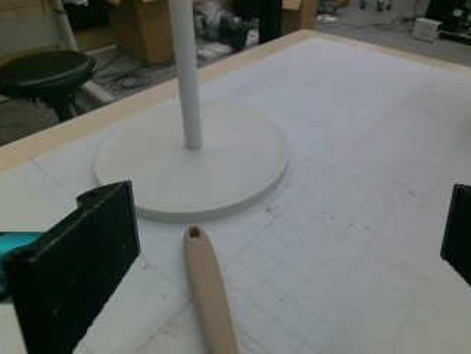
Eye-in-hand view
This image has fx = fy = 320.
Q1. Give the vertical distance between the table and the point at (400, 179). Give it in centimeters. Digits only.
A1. 0.0

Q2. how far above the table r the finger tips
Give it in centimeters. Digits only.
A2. 13.5

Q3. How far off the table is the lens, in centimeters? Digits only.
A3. 21.3

